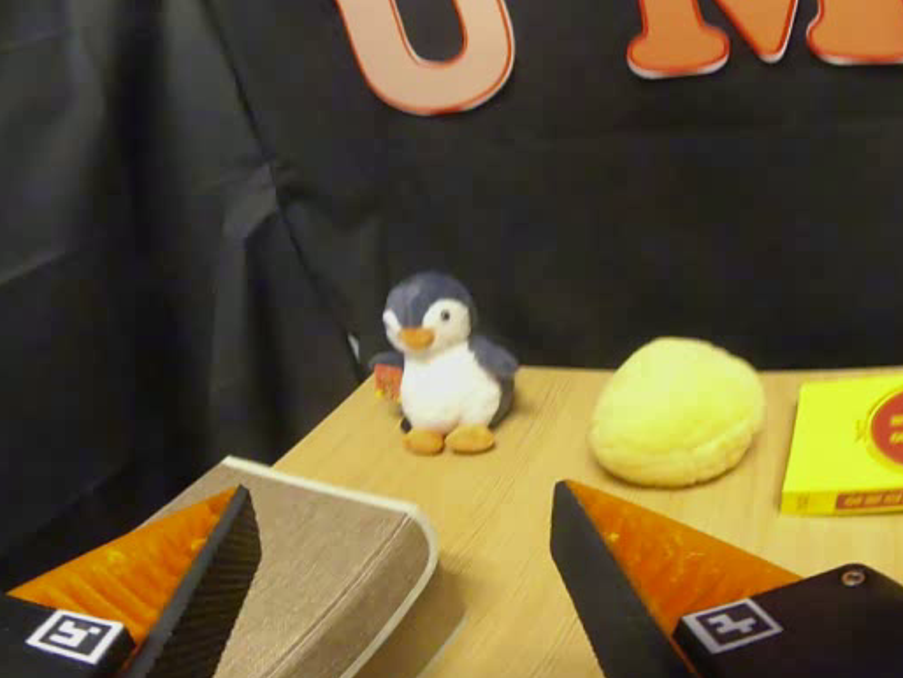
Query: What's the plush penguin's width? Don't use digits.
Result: One hundred twenty-two millimetres.
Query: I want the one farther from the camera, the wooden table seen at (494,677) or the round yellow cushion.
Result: The round yellow cushion.
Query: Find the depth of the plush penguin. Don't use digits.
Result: Six hundred sixteen millimetres.
